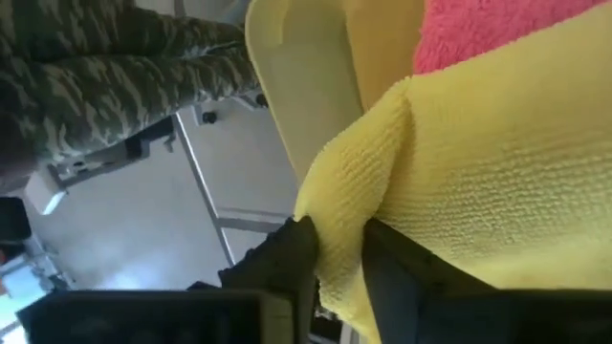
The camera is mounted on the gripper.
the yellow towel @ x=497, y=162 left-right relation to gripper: right
